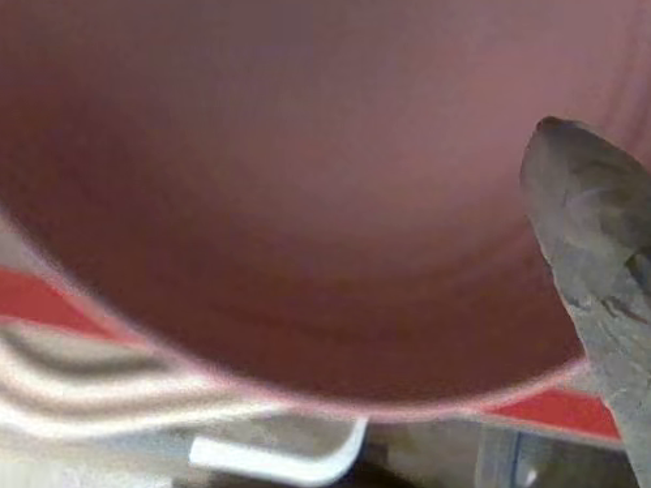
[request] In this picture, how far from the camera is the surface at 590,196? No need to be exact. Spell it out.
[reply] Five inches.
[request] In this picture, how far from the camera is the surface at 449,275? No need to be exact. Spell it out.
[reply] Seven inches.
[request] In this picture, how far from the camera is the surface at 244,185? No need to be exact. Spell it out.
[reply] Six inches.
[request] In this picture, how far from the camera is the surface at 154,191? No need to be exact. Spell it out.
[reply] Six inches.
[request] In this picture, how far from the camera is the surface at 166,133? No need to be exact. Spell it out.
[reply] Six inches.
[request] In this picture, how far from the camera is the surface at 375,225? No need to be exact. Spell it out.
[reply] Seven inches.
